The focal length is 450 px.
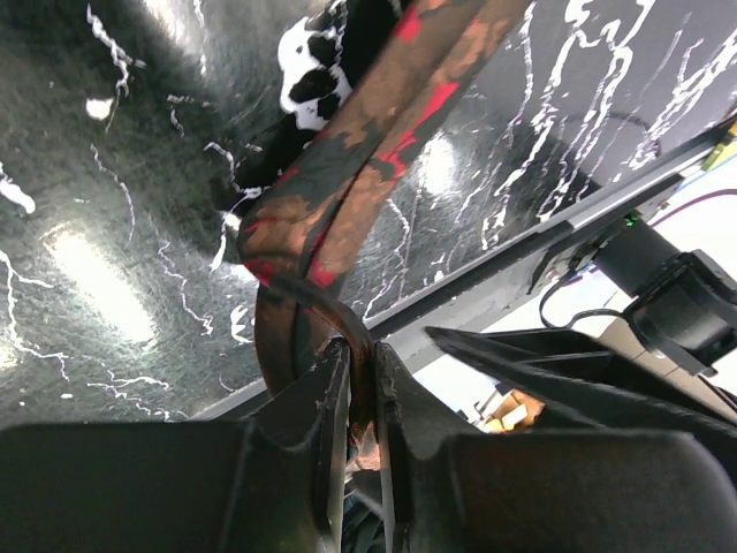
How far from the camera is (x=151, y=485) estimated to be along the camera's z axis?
0.101ft

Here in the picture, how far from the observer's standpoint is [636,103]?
0.288 meters

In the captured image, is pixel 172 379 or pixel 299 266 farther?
pixel 172 379

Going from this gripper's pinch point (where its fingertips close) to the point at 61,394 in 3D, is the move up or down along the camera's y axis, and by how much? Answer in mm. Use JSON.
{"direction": "down", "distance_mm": 28}

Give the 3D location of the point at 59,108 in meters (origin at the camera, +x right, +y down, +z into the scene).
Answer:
(-0.075, -0.042, 0.108)

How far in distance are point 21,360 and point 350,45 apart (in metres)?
0.158

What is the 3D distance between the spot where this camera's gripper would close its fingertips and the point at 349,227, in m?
0.064

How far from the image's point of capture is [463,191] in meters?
0.248

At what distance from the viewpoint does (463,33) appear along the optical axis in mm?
154

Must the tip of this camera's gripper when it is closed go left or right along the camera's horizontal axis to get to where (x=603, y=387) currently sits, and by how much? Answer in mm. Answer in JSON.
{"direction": "right", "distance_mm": 85}

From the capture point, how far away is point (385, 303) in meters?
0.300

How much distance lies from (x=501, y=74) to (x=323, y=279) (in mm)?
118

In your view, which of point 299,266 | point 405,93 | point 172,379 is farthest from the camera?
point 172,379

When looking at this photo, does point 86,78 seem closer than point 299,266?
Yes

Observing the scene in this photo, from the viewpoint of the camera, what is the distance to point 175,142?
13.1cm

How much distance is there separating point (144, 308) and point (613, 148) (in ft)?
1.053

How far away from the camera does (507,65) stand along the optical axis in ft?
0.620

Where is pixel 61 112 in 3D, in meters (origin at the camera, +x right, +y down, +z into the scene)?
(-0.075, -0.041, 0.108)

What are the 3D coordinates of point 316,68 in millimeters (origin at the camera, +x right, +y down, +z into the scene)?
(-17, -66, 139)

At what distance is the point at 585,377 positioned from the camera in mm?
189

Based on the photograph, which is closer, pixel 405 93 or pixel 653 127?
pixel 405 93

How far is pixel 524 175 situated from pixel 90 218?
23.3 centimetres

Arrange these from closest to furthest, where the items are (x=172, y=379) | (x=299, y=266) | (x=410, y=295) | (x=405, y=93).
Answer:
(x=405, y=93) → (x=299, y=266) → (x=172, y=379) → (x=410, y=295)

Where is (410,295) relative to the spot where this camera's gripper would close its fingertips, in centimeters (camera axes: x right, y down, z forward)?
(3.0, -0.9, 16.5)

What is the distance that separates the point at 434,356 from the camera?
0.448m

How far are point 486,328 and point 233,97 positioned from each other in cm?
40.8

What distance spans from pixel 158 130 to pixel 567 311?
2.093ft
